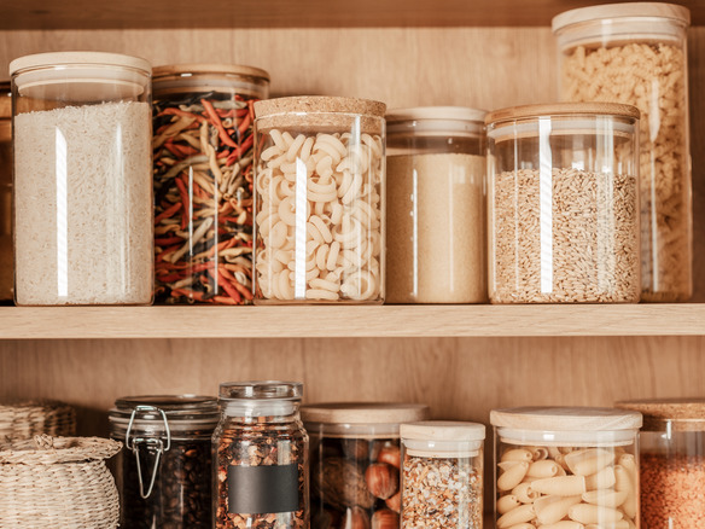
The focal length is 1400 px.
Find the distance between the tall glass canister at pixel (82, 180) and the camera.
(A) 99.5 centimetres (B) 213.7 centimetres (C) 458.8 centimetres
A
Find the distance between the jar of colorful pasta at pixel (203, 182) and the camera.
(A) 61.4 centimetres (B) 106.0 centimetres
B
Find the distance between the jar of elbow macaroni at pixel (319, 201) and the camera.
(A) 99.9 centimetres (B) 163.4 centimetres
A
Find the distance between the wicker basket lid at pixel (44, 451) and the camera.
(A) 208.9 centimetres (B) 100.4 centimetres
B
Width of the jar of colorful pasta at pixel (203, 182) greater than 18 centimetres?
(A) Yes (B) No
B
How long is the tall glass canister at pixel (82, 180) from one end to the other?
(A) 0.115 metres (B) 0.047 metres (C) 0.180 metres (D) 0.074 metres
C
